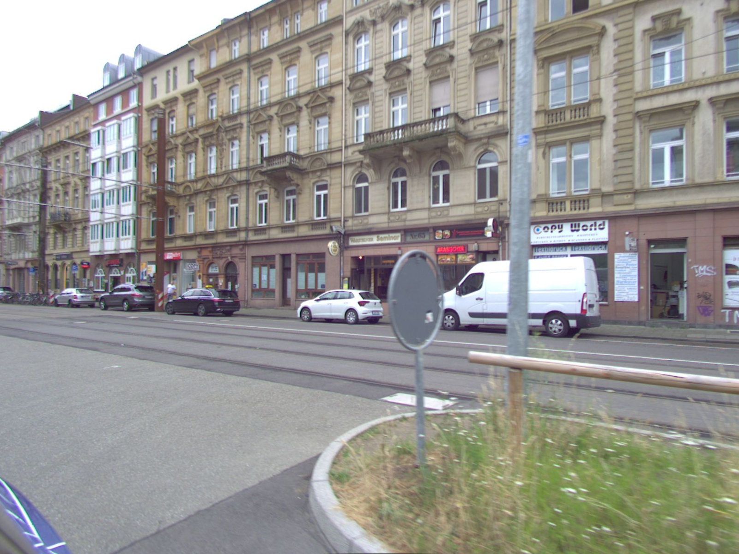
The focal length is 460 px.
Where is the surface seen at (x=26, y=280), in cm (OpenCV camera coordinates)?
(-3868, 41, 5325)

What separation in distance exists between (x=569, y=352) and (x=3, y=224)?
69.4 meters

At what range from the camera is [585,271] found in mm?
13605

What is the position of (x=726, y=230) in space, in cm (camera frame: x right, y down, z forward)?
(1212, -154, 1526)

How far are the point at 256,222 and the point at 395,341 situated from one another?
20552mm

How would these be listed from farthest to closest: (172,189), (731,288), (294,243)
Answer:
1. (172,189)
2. (294,243)
3. (731,288)

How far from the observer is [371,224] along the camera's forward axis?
2437 cm

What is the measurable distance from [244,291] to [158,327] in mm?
14265

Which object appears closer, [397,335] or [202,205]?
[397,335]

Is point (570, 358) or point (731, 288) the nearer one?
point (570, 358)

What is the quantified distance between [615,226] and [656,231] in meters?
1.36

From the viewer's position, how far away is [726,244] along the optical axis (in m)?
15.4

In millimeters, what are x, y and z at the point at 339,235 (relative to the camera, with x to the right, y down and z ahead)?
(-1622, -2239, 25482)

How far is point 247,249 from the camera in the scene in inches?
1193

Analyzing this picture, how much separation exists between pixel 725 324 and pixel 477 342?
9.81 meters

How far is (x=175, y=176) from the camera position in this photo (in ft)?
117

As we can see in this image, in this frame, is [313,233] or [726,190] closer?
[726,190]

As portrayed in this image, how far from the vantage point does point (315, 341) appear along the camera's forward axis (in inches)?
470

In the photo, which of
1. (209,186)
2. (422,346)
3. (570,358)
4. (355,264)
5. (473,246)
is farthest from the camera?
(209,186)

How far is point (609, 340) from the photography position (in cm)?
1267

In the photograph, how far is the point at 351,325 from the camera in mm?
18017

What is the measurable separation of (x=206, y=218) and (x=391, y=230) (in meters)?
16.1

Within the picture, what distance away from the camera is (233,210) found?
32226mm
